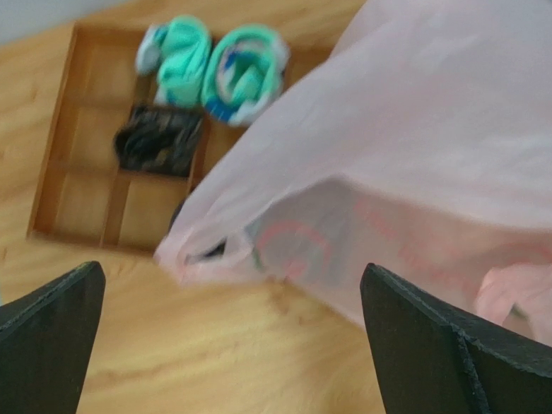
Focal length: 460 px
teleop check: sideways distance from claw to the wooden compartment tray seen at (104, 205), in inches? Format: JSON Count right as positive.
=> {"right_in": -6.2}
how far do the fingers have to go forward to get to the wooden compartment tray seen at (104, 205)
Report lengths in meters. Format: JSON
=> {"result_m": 0.280}
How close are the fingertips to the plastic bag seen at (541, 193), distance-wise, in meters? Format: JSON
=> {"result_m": 0.328}
